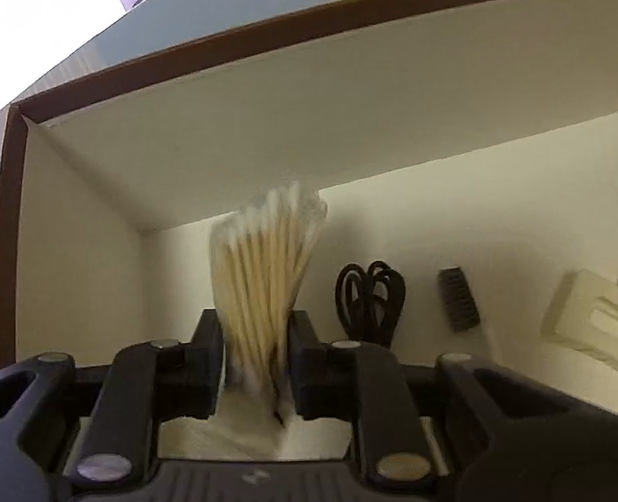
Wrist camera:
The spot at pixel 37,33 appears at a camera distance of 41 inches.
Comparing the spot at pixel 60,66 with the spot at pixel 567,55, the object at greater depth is the spot at pixel 60,66.
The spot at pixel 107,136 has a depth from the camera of 7 inches.
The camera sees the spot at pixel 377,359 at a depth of 4 inches.
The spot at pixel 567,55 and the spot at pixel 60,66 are 13 inches apart.
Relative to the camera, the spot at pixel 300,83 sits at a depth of 7 inches.
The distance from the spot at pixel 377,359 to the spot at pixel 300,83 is 4 inches.
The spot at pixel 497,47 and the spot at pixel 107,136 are 6 inches apart.
